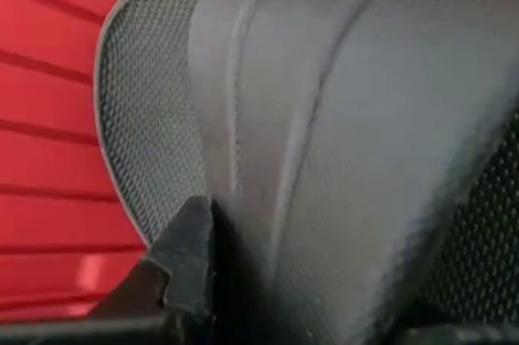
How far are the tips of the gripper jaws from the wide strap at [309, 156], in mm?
42 mm
